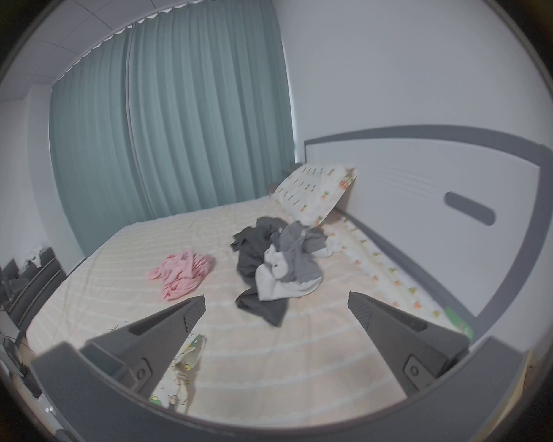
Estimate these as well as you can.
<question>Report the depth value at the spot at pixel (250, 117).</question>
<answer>1362 millimeters</answer>
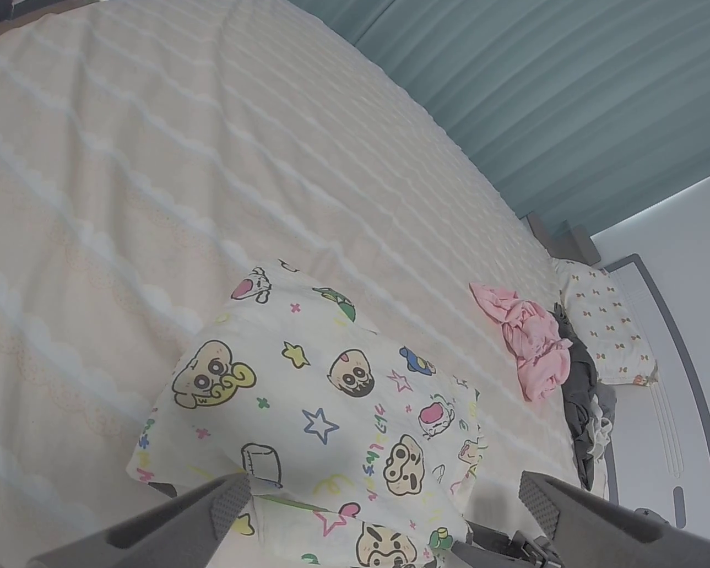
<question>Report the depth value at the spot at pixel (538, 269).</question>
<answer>1003 millimeters</answer>
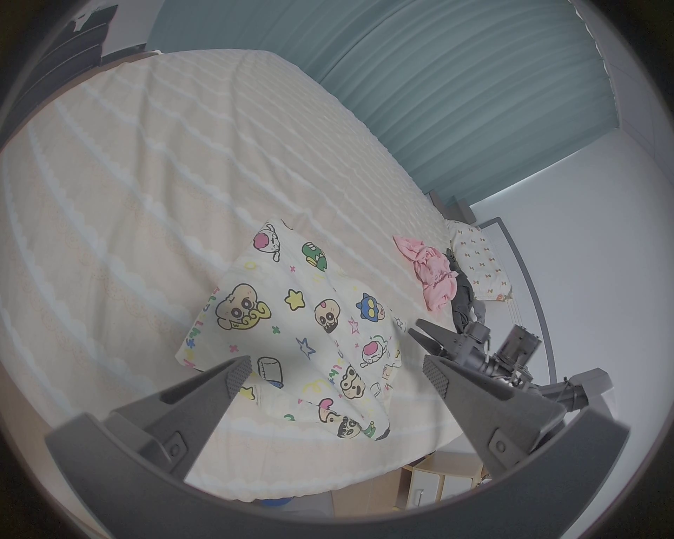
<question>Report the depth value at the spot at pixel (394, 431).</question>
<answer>265 millimeters</answer>
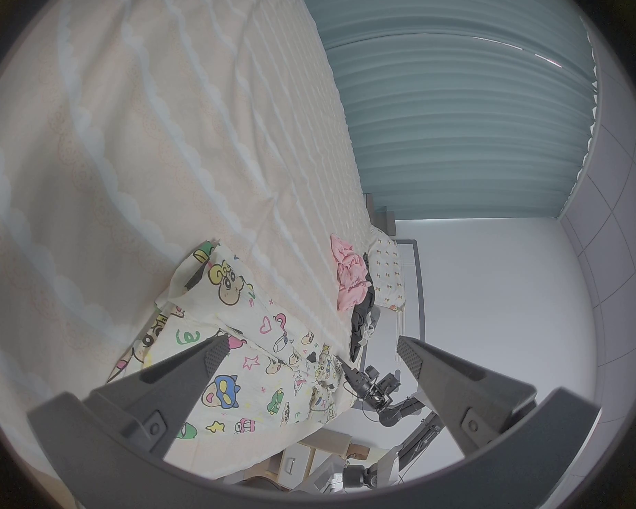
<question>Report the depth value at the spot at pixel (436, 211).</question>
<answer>1675 millimeters</answer>
